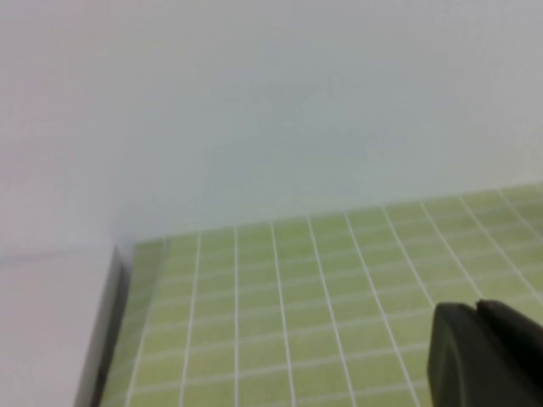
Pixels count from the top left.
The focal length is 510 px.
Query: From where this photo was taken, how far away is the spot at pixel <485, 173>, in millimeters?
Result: Maybe 647 mm.
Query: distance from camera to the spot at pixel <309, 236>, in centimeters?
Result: It's 61.6 cm away.
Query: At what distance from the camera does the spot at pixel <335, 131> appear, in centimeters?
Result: The depth is 60.1 cm.
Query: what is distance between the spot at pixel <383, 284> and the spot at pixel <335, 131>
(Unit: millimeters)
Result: approx 189 mm
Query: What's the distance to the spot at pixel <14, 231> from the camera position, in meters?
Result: I'd say 0.639 m.
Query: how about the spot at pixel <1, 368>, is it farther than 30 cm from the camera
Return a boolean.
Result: true
